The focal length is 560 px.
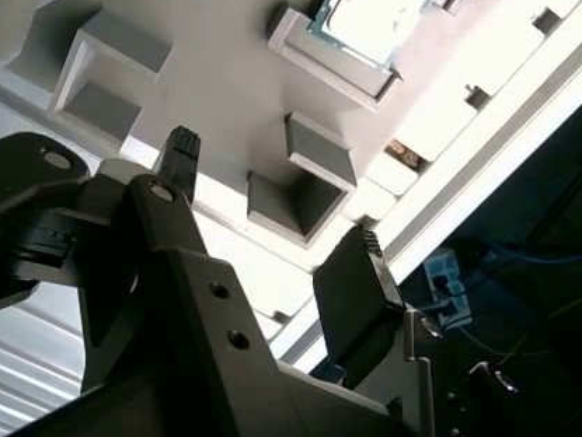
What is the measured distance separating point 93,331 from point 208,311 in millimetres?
34

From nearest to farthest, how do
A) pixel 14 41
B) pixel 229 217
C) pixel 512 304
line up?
pixel 14 41 < pixel 229 217 < pixel 512 304

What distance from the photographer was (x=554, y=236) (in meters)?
1.29

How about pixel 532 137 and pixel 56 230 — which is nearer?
pixel 56 230

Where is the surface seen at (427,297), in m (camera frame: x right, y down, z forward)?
(0.330, 0.196, 1.389)

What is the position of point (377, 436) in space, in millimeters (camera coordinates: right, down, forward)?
(14, 35, 89)

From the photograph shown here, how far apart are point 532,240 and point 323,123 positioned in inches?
45.13

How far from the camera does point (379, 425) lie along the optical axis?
0.09 meters

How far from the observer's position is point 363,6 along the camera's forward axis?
227mm

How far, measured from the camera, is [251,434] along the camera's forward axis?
0.07m

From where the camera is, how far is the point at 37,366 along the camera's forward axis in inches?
13.59

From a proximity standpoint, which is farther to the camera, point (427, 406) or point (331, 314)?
point (331, 314)

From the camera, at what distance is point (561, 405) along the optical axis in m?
1.55

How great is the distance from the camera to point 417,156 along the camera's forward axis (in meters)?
0.29

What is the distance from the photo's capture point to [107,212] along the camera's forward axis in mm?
107

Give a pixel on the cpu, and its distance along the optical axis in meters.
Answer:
(382, 6), 0.227 meters

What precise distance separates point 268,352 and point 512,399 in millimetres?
59

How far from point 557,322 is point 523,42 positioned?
4.335ft
